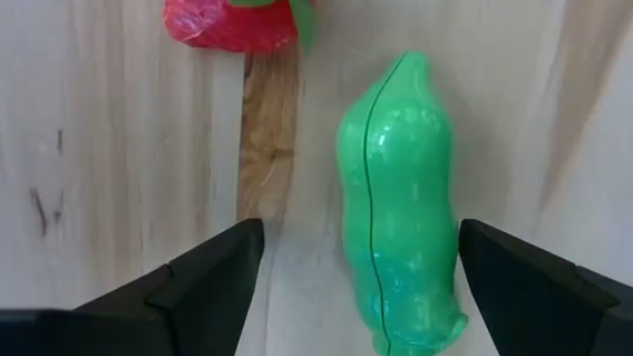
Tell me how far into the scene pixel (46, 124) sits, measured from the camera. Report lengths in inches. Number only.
3.7

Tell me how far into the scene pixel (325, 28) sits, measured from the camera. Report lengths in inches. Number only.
3.8

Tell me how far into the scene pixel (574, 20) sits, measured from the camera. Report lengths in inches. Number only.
4.2

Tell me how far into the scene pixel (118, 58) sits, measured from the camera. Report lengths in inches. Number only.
3.6

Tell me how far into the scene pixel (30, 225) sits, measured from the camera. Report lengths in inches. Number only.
3.9

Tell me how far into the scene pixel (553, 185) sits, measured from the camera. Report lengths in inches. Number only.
4.8

